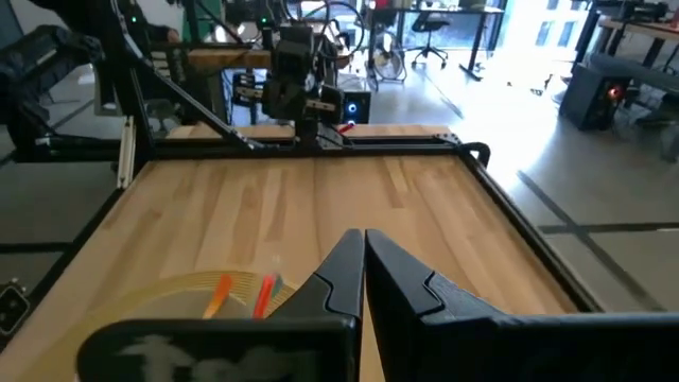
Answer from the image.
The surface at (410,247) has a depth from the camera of 22.2 in.
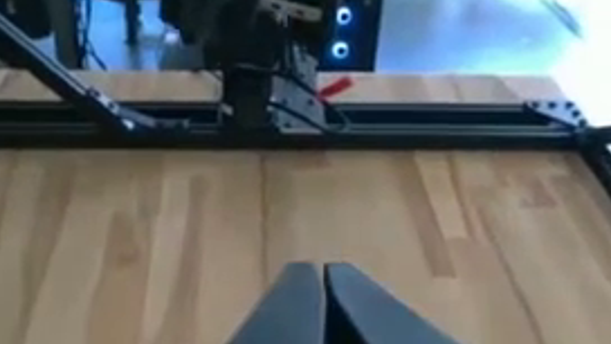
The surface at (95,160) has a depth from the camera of 29.7 in.
